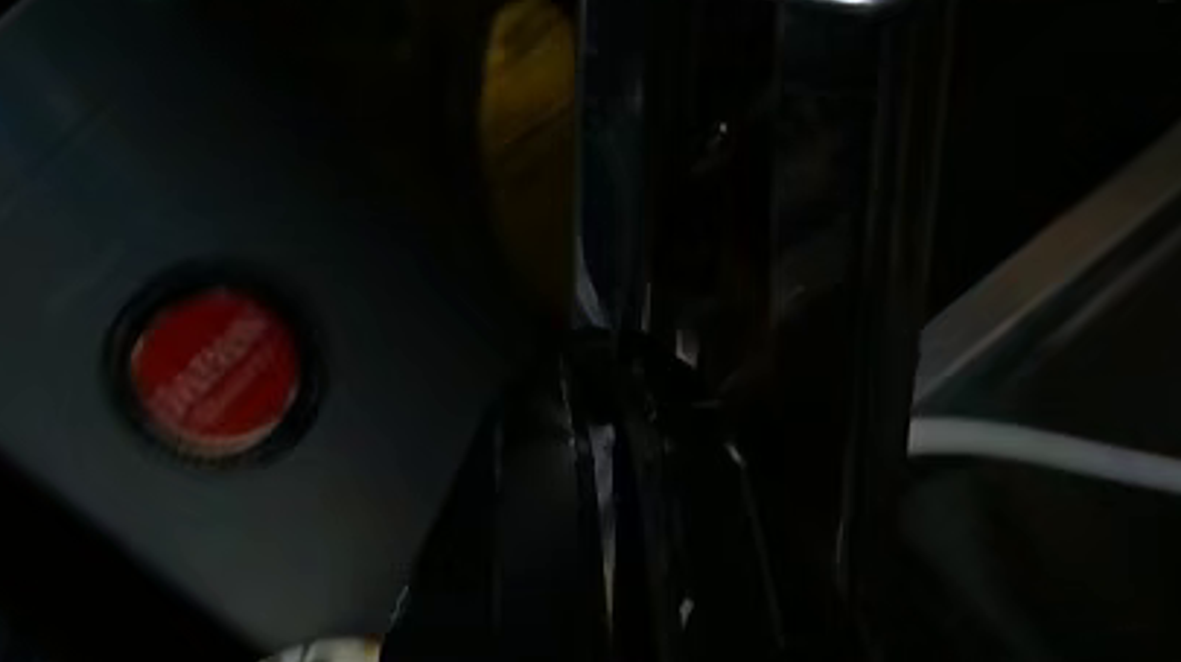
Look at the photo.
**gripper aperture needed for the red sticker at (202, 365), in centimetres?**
about 4 centimetres

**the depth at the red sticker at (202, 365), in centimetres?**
about 27 centimetres

